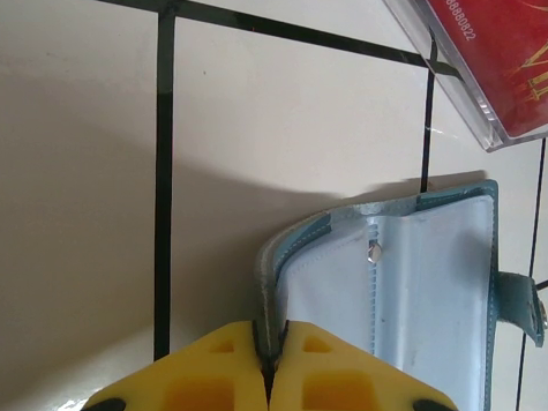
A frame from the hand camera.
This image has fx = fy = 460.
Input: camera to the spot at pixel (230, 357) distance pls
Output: Maybe 78mm.
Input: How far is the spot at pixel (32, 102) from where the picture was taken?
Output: It's about 82mm away.
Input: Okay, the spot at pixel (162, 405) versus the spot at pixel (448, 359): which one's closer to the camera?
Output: The spot at pixel (162, 405) is nearer.
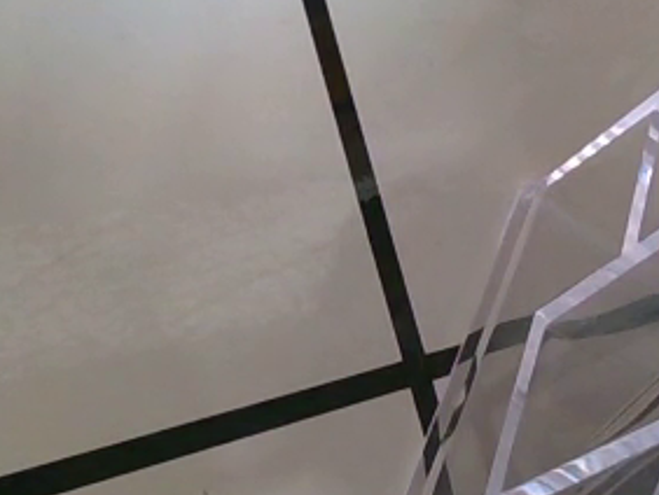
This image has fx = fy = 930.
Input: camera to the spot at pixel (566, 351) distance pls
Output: Maybe 138mm.
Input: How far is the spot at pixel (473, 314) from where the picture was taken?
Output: It's about 143mm away.
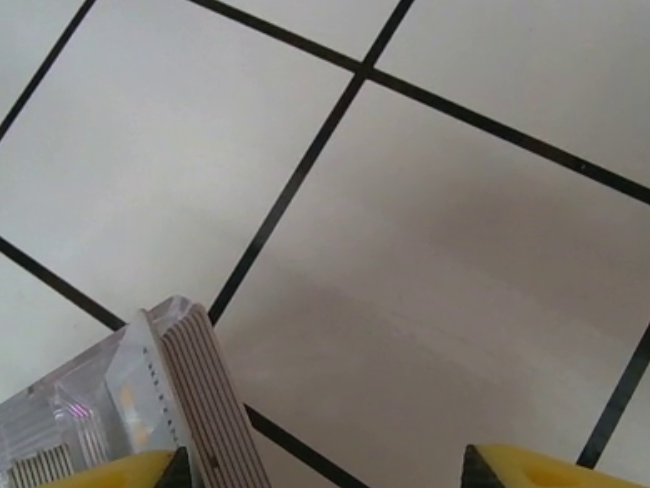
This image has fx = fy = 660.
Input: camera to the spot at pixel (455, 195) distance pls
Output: Maybe 178mm.
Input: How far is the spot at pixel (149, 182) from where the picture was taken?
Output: It's about 199mm away.
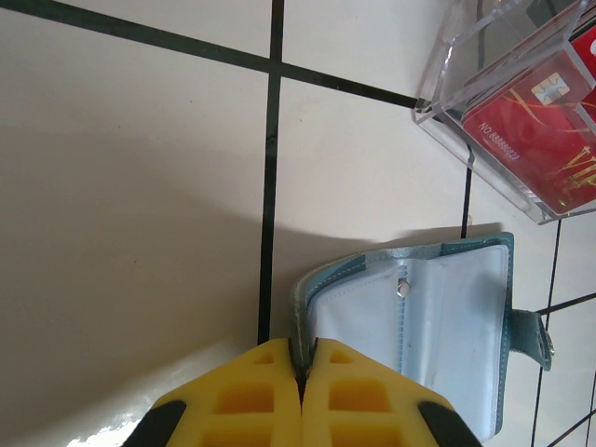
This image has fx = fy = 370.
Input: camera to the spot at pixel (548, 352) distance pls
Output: Maybe 168mm.
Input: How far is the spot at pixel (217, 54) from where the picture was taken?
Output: It's about 94mm away.
